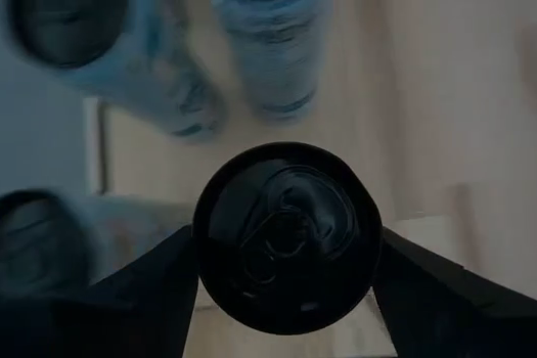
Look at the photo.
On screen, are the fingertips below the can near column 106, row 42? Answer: yes
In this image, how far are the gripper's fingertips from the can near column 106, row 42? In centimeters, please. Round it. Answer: about 11 centimetres
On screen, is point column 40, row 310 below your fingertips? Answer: yes
